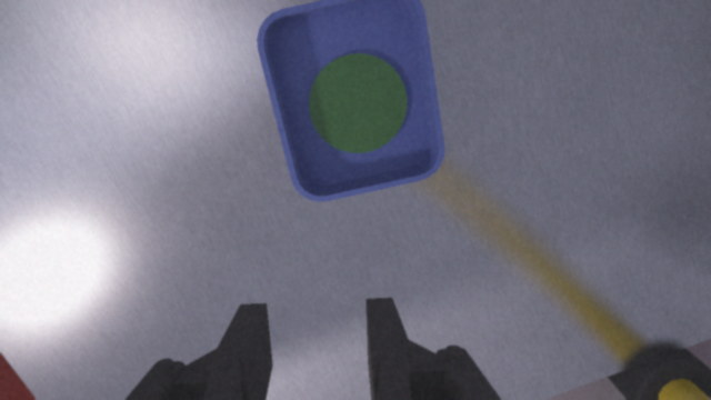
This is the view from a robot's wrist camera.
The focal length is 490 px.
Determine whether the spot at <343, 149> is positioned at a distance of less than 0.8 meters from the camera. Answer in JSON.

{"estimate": true}

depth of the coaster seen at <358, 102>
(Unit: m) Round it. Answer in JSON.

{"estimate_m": 0.42}

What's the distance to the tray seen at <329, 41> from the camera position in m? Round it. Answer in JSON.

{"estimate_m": 0.41}

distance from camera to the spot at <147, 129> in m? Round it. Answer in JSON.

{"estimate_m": 0.42}

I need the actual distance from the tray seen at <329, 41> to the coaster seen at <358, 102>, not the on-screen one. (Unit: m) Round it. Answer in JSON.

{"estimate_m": 0.06}

